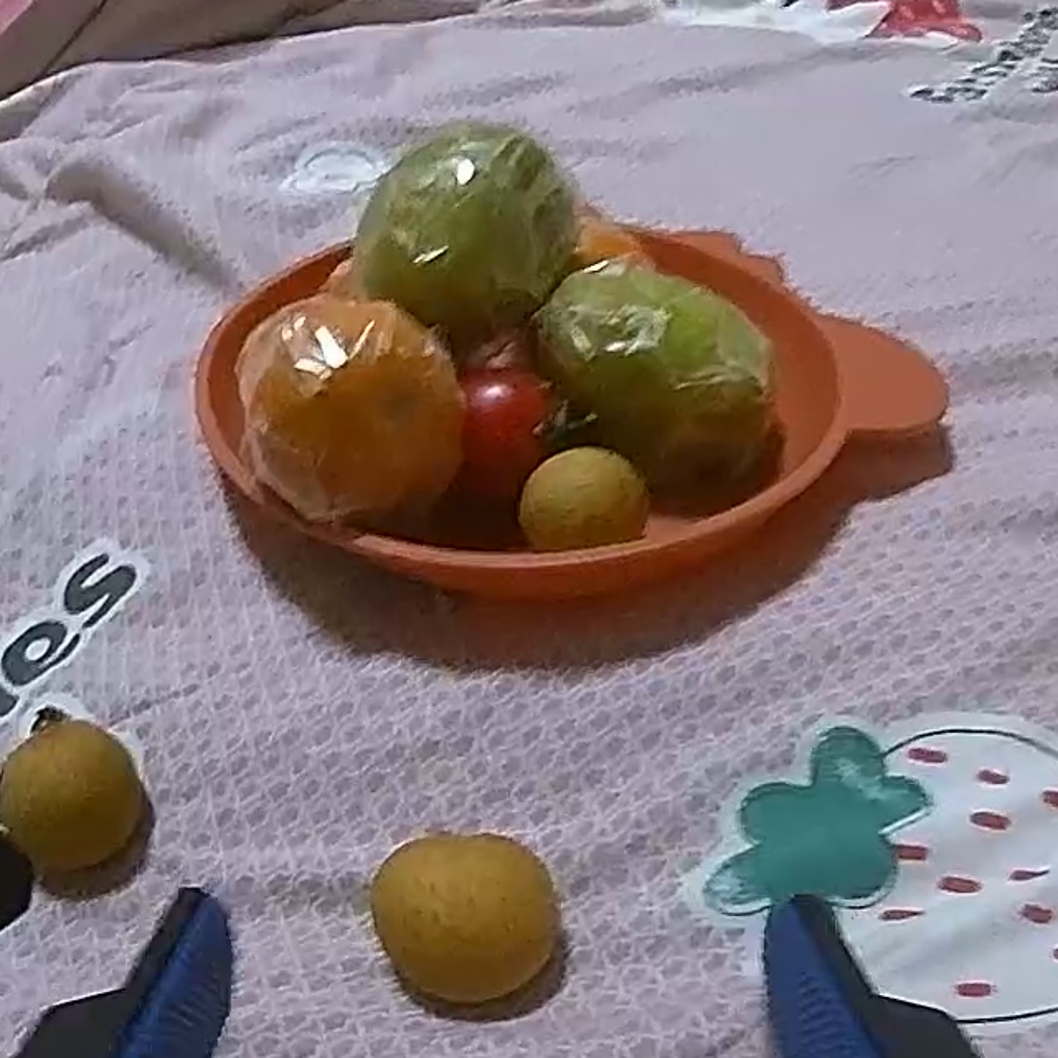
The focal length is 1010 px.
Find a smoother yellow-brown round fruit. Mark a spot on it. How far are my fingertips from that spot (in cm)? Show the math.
Where the fingertips would meet: at (506, 939), depth ≈ 12.9 cm
Smoother yellow-brown round fruit: at (464, 915), depth ≈ 13.7 cm
Forward = object depth − fingertip depth = 13.7 − 12.9 = 0.8 cm
Right of the fingertips ≈ -0.6 cm
Down from the fingertips ≈ -0.1 cm
Straight-line distance = √(forward² + right² + down²) = √(0.8² + (-0.6)² + (-0.1)²) = 1.0 cm
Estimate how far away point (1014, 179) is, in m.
0.28
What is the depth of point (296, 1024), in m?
0.14
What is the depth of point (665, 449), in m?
0.20
